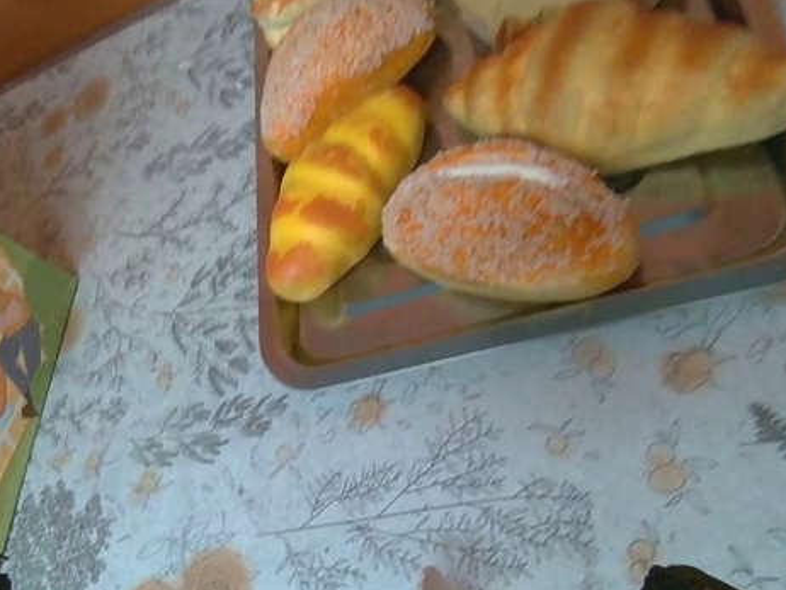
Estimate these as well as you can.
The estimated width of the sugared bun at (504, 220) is 66 millimeters.
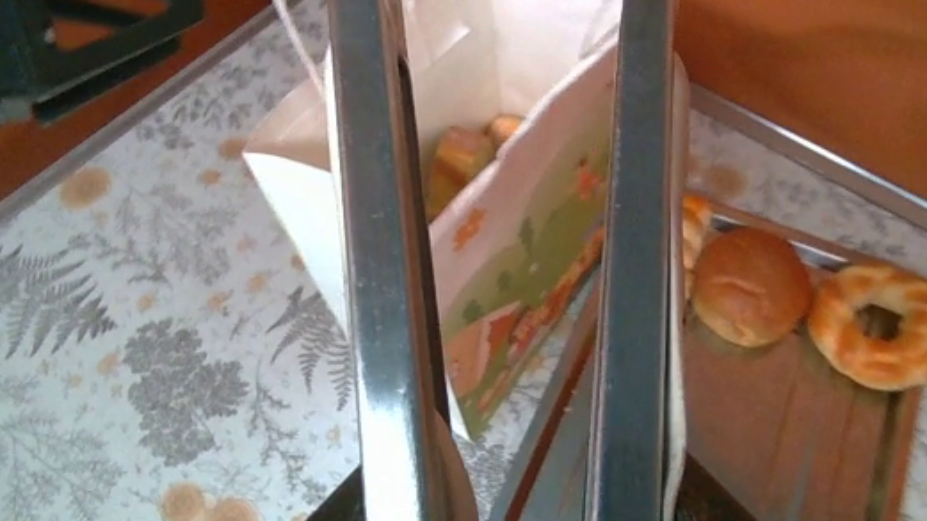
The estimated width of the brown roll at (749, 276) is 89 millimeters.
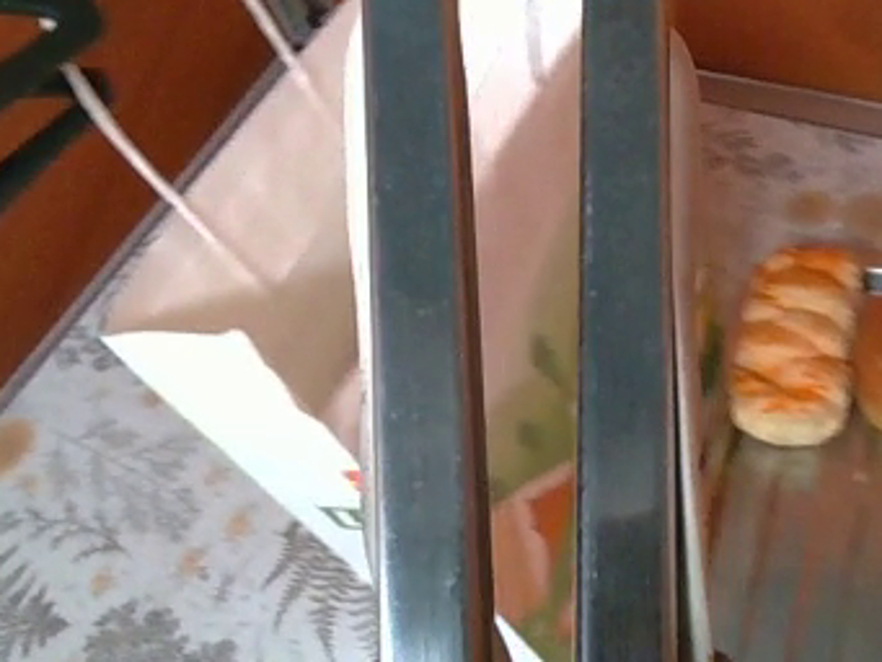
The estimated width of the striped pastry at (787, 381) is 56 millimeters.
